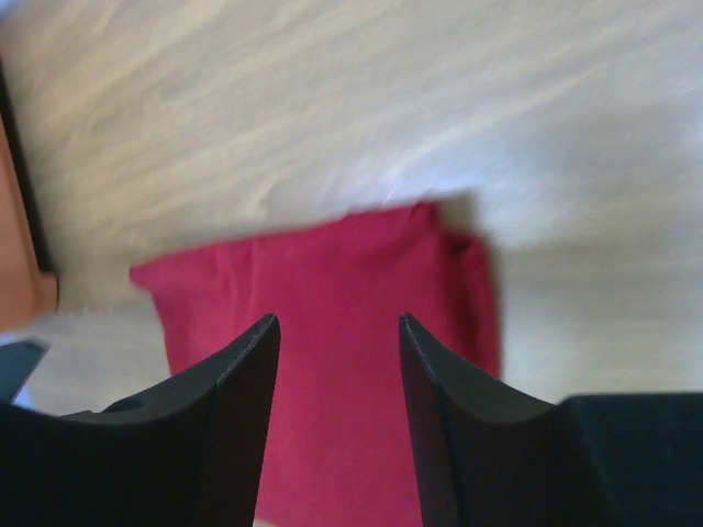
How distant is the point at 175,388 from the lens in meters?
0.09

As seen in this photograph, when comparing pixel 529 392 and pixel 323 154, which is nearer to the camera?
pixel 529 392

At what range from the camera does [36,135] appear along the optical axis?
44.6 cm

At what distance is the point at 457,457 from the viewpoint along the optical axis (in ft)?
0.21

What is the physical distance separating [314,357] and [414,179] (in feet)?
0.41

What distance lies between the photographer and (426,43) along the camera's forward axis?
20.5 centimetres

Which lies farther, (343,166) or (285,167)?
(285,167)

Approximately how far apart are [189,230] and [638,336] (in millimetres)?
299

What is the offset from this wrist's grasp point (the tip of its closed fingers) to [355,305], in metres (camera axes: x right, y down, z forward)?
(0.007, 0.004, 0.103)

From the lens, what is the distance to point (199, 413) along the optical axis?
7.4cm

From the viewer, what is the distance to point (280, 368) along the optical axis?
0.28 m

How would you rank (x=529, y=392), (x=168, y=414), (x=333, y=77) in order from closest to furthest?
(x=168, y=414) < (x=529, y=392) < (x=333, y=77)

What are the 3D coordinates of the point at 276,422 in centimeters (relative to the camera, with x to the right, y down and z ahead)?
(-5.3, 10.6, 29.1)

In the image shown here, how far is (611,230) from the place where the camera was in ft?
0.58

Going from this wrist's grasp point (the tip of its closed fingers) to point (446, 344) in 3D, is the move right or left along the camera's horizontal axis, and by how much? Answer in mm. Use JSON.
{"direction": "right", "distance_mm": 52}

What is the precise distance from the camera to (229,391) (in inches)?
3.53

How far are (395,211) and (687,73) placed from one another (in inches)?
5.01

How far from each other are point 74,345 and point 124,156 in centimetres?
26.9

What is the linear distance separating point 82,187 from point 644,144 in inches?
17.81

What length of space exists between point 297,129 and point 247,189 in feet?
0.19

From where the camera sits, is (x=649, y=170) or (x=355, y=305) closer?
(x=649, y=170)

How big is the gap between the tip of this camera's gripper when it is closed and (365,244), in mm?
91

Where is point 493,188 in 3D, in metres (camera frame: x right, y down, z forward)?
(0.065, -0.036, 0.202)

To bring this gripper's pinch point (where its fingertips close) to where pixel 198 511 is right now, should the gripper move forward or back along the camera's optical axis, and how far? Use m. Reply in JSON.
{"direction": "back", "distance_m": 0.076}

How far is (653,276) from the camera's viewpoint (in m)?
0.17

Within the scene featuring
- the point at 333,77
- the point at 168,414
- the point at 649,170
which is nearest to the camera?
the point at 168,414

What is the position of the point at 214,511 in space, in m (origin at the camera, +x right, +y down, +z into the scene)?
(-0.027, 0.047, 0.081)
